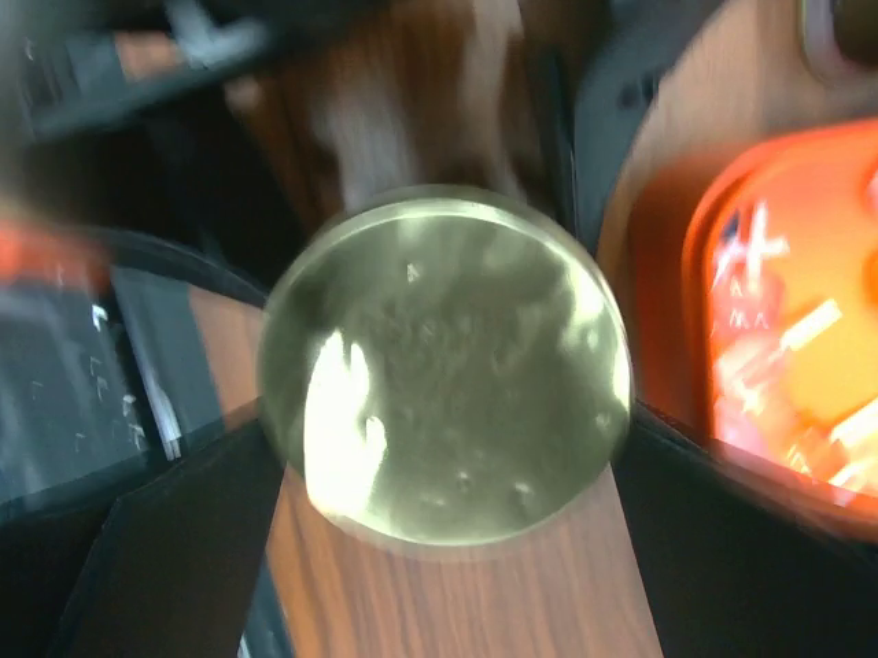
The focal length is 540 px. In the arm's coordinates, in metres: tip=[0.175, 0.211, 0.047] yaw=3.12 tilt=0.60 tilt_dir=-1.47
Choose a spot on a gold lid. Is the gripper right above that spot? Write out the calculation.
Gold lid: pixel (446, 365)
Going straight down, the gripper lands at: (444, 402)
Gap right in the image ≈ 0.004 m
Gap up in the image ≈ 0.020 m
Image right, in the arm's axes = (cos(yaw), sin(yaw)) = (cos(3.12), sin(3.12)) = (-1.000, 0.022)
Image up, in the arm's axes = (-sin(yaw), cos(yaw)) = (-0.022, -1.000)
Move = gap right × image right + gap up × image up = 0.004 × (-1.000, 0.022) + 0.020 × (-0.022, -1.000) = (-0.004, -0.020) m
New position = tip + move = (0.175, 0.211) + (-0.004, -0.020) = (0.171, 0.191) m
Length of the move = √((-0.004)² + (-0.020)²) = 0.02040 m
Lined up (within 0.02 m)? 0.02040 ≥ 0.02, so no
